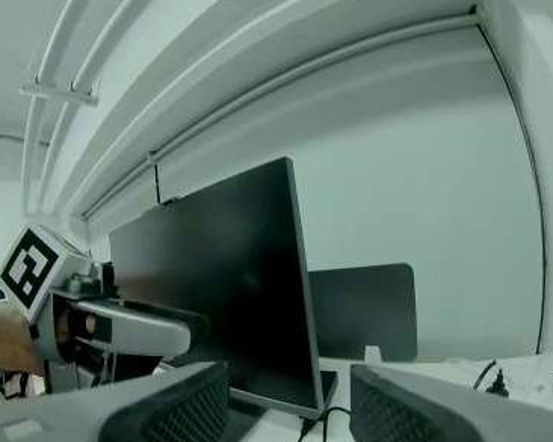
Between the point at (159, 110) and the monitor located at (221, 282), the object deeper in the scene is the point at (159, 110).
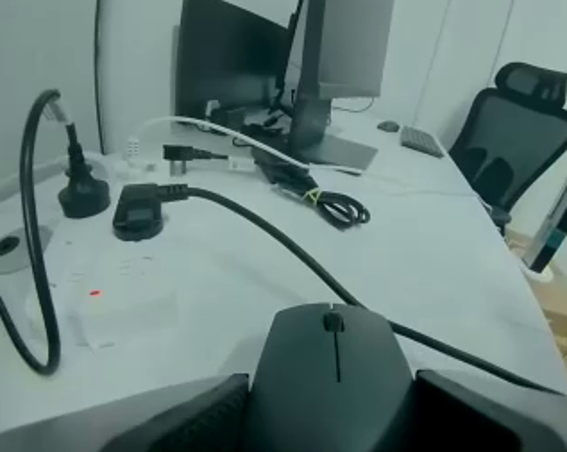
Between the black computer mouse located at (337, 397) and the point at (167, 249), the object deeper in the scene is the point at (167, 249).
